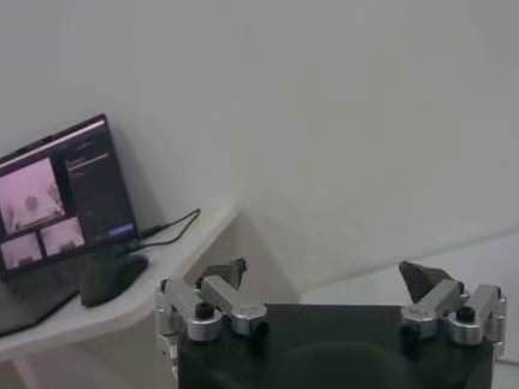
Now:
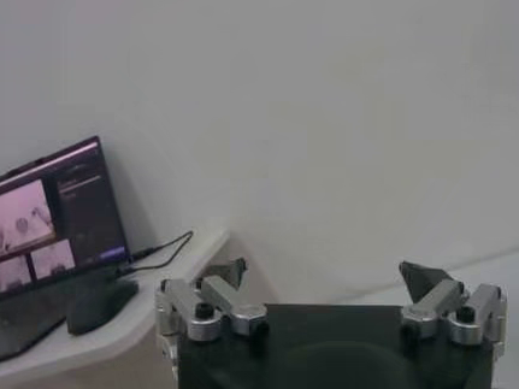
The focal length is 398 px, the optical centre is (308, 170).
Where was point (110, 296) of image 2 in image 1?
[120, 271]
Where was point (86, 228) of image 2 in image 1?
[95, 205]
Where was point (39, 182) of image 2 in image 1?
[47, 160]
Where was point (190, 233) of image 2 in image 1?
[198, 210]
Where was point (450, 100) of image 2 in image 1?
[460, 76]
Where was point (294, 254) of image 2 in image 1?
[301, 232]
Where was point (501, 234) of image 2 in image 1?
[508, 211]
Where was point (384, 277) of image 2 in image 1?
[394, 256]
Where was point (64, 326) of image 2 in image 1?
[77, 299]
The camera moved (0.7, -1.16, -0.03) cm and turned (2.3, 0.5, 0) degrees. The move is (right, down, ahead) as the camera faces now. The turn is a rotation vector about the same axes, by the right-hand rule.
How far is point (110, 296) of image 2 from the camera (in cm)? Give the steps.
Match in image 1: (120, 271)
Lens distortion: small
Without the rotation = (120, 271) rotated by (-2.3, -0.5, 0) degrees = (114, 289)
Shift in y = 289 − 296 = -7 px, too small to triangulate
Depth ≈ 51.3 cm
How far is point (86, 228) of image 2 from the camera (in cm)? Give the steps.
Match in image 1: (95, 205)
Lens distortion: small
Without the rotation = (95, 205) rotated by (-2.3, -0.5, 0) degrees = (90, 221)
Shift in y = 221 − 228 = -7 px, too small to triangulate
Depth ≈ 74.6 cm
